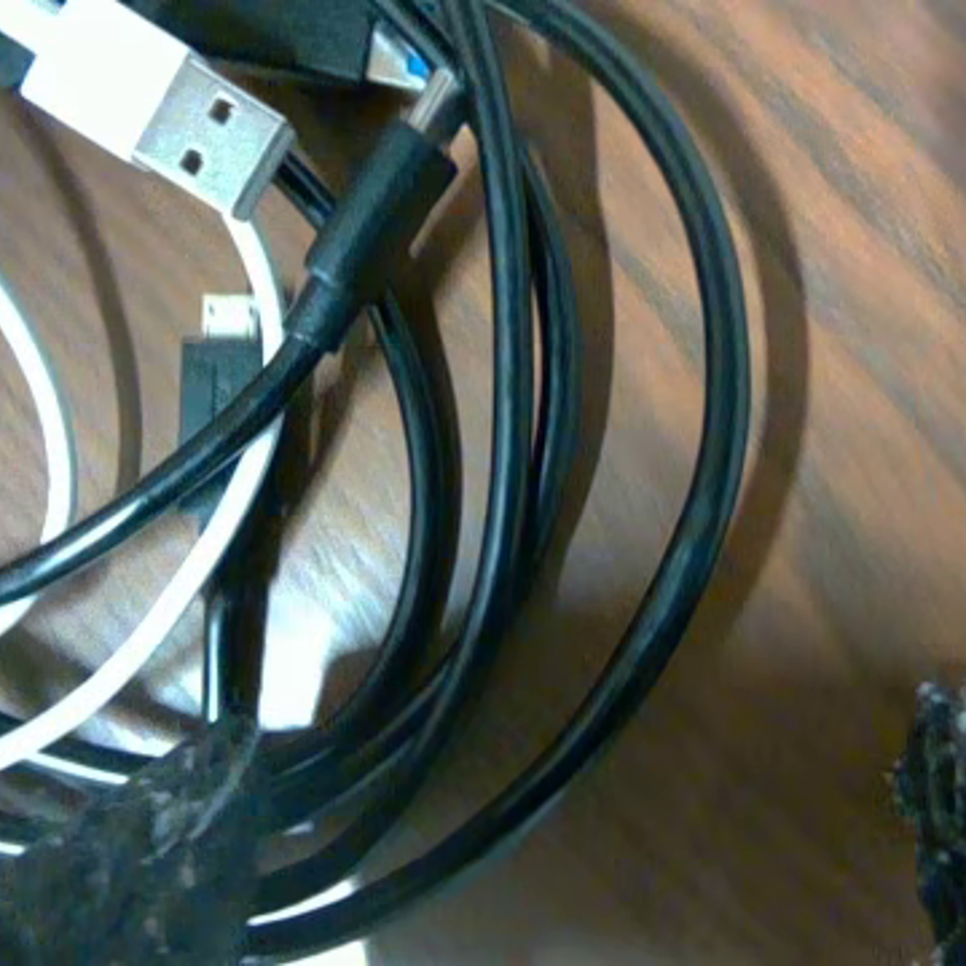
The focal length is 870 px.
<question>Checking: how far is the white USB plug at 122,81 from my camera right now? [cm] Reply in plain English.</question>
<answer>About 8.8 centimetres from the camera.</answer>
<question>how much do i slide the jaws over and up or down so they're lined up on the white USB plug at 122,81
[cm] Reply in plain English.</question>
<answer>That's 4.5 centimetres left and 7.1 centimetres up.</answer>
